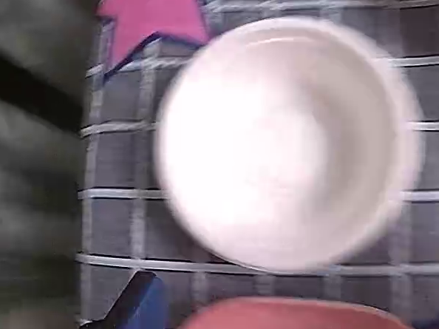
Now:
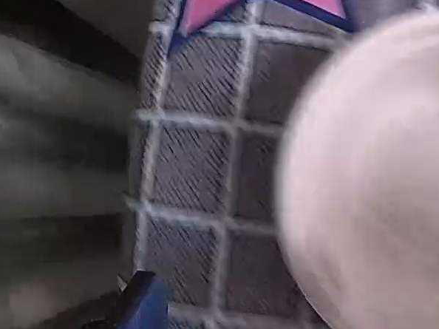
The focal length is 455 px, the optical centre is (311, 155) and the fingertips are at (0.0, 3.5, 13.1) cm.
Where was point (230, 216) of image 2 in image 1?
[143, 189]
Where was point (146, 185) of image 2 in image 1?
[90, 177]
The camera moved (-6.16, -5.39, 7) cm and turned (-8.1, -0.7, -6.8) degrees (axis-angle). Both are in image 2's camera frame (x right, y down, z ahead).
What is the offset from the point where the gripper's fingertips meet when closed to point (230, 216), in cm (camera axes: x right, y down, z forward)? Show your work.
Match in image 1: (143, 189)
Lens distortion: small
Corrected for the turn = (143, 189) rotated by (8.1, 0.7, 6.8) degrees = (150, 105)
Parallax in y = 105 - 216 = -111 px
Pixels from centre = 105 - 155 = -50 px
Depth = (focal length * move down - pixels from centre * move ahead) / parallax = (455 * (-5.39) - (-50) * 7) / (-111) = (-2452.45 - (-350)) / (-111) = -2102.45 / (-111) = 18.9 cm
Right of the camera = (x - centre x) * depth / focal length = (230 - 311) * 18.9 / 455 = -3.4 cm
Down from the camera = (y - centre y) * depth / focal length = (216 - 155) * 18.9 / 455 = 2.5 cm
Offset = (right, down, depth) - fingertips = (-3.4, 2.5, 18.9) - (0.0, 3.5, 13.1) = (-3.4, -1.0, 5.8) cm
Between the fingers? no
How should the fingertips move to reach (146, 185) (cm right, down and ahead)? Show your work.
Match in image 1: (90, 177)
Lens distortion: significant, but it mostly cancels in the depth
Corrected for the turn = (90, 177) rotated by (8.1, 0.7, 6.8) degrees = (98, 87)
Parallax in y = 87 - 185 = -98 px
Pixels from centre = 87 - 155 = -68 px
Depth = (focal length * move down - pixels from centre * move ahead) / parallax = (455 * (-5.39) - (-68) * 7) / (-98) = (-2452.45 - (-476)) / (-98) = -1976.45 / (-98) = 20.2 cm
Right of the camera ~ -7.7 cm
Down from the camera ~ 1.4 cm
Offset = (right, down, depth) - fingertips = (-7.7, 1.4, 20.2) - (0.0, 3.5, 13.1) = (-7.7, -2.1, 7.1) cm
Between the fingers? no
